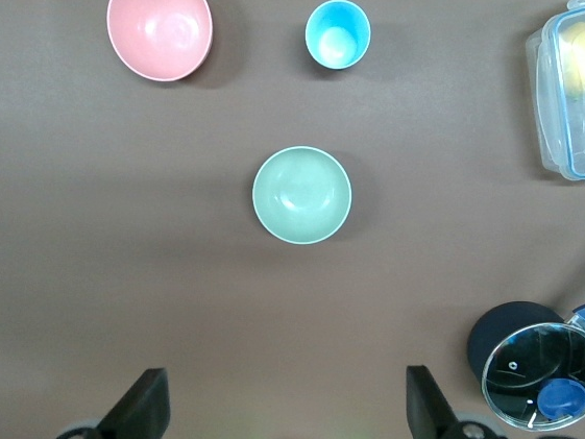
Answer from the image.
What's the distance to the green bowl @ 302,191 from the camera position? (in cm)
Somewhere near 59.1 cm.
Is it an upward or downward move in the gripper's image to point at the green bowl @ 302,191?
Move the hand up.
